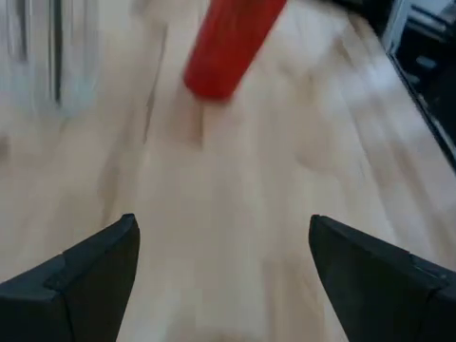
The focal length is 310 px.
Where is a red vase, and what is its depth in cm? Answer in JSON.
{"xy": [238, 20], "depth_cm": 22.5}
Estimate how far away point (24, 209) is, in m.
0.167
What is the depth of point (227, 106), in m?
0.280
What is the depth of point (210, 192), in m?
0.219
